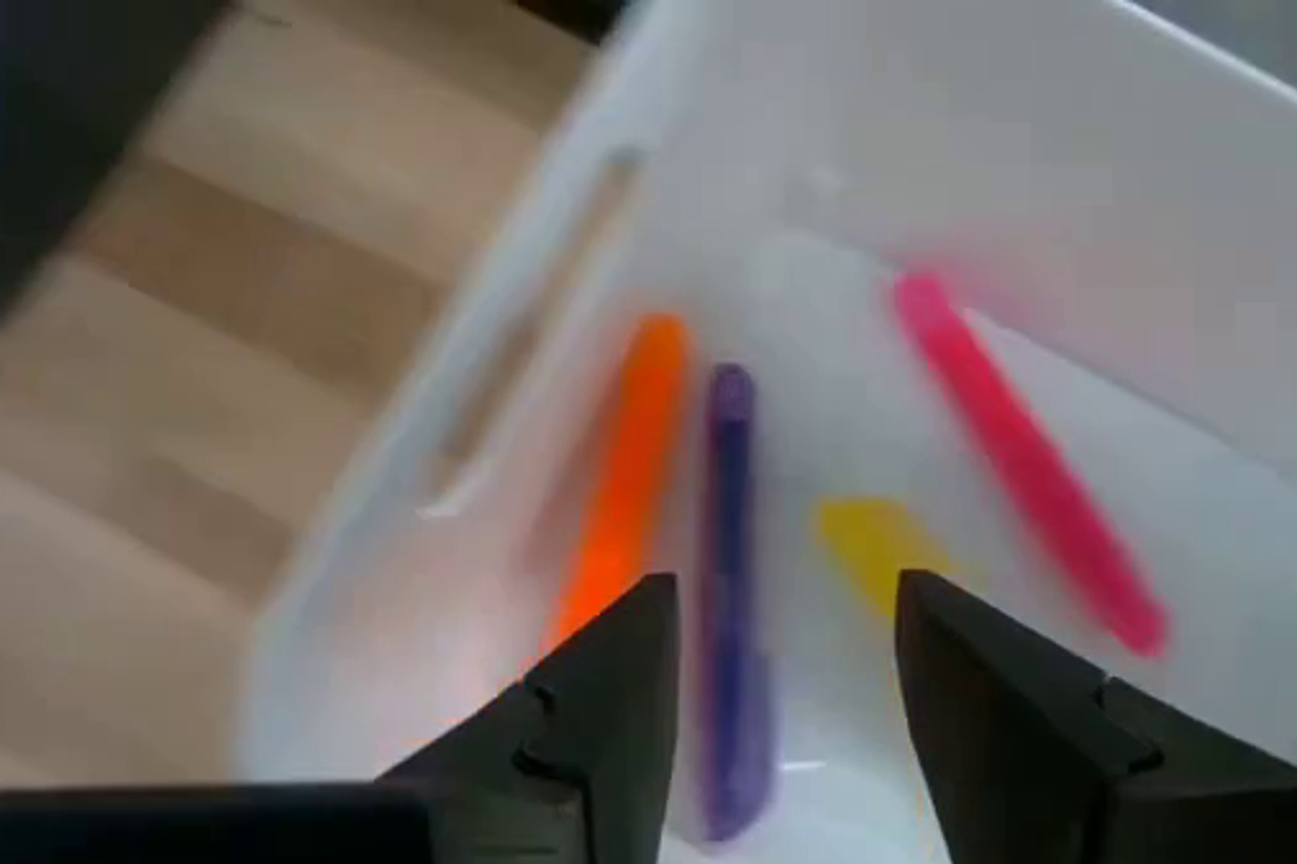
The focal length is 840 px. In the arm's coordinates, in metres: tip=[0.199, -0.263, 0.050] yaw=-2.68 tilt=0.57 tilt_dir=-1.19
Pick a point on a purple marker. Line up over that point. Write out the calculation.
Purple marker: pixel (734, 590)
Spot straight below the gripper: (758, 615)
Gap right in the picture: about -0.005 m
Gap up in the picture: about 0.005 m
Picture right, in the arm's axes = (cos(yaw), sin(yaw)) = (cos(-2.68), sin(-2.68)) = (-0.895, -0.445)
Picture up, in the arm's axes = (-sin(yaw), cos(yaw)) = (0.445, -0.895)
Move = gap right * picture right + gap up * picture up = -0.005 * (-0.895, -0.445) + 0.005 * (0.445, -0.895) = (0.007, -0.002) m
New position = tip + move = (0.199, -0.263) + (0.007, -0.002) = (0.206, -0.265) m
Length of the move = sqrt(0.007^2 + (-0.002)^2) = 0.007 m
Lined up already (within 0.02 m)? 0.007 < 0.02, so yes
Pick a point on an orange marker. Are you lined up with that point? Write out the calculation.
Orange marker: pixel (621, 488)
Spot straight below the gripper: (758, 615)
Gap right in the picture: about -0.027 m
Gap up in the picture: about 0.024 m
Picture right, in the arm's axes = (cos(yaw), sin(yaw)) = (cos(-2.68), sin(-2.68)) = (-0.895, -0.445)
Picture up, in the arm's axes = (-sin(yaw), cos(yaw)) = (0.445, -0.895)
Move = gap right * picture right + gap up * picture up = -0.027 * (-0.895, -0.445) + 0.024 * (0.445, -0.895) = (0.035, -0.009) m
New position = tip + move = (0.199, -0.263) + (0.035, -0.009) = (0.234, -0.272) m
Length of the move = sqrt(0.035^2 + (-0.009)^2) = 0.036 m
Lined up (within 0.02 m)? 0.036 >= 0.02, so no
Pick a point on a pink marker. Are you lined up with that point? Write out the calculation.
Pink marker: pixel (1029, 467)
Spot straight below the gripper: (758, 615)
Gap right in the picture: about 0.056 m
Gap up in the picture: about 0.030 m
Picture right, in the arm's axes = (cos(yaw), sin(yaw)) = (cos(-2.68), sin(-2.68)) = (-0.895, -0.445)
Picture up, in the arm's axes = (-sin(yaw), cos(yaw)) = (0.445, -0.895)
Move = gap right * picture right + gap up * picture up = 0.056 * (-0.895, -0.445) + 0.030 * (0.445, -0.895) = (-0.037, -0.052) m
New position = tip + move = (0.199, -0.263) + (-0.037, -0.052) = (0.162, -0.315) m
Length of the move = sqrt((-0.037)^2 + (-0.052)^2) = 0.064 m
Lined up (within 0.02 m)? 0.064 >= 0.02, so no
